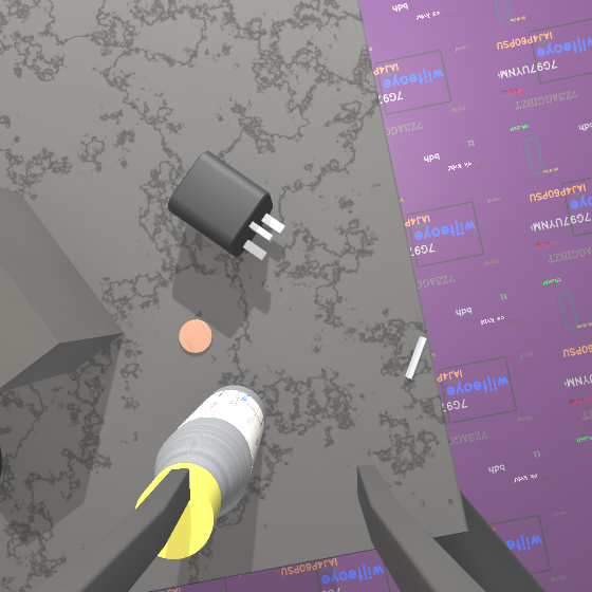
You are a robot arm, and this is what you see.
Q: in the gripper frame, how should the end effector translate to align with the charger near column 224, row 206 in cm? 3.6 left and 12.1 up
Distance from the end of the fingers to the block near column 42, row 302, please. (Unit: cm) Digits only. 16.4
how far left-right is the coin near column 196, row 336 relative to the hand
(Unit: cm) 6.4 left
what sideways move puts the gripper in line with the driver bit near column 415, row 357 in cm? 9.1 right
How far must the jaws travel forward to reach the level of the charger near column 224, row 206 in cm? Digits only. 9.1
Vertically, in the tool's frame, how far is it from the tool tip's line to the driver bit near column 415, row 357 in cm? 2.4 up
What's the approach distance from the fingertips to the bottle near column 211, row 463 in cm? Digits only. 2.7
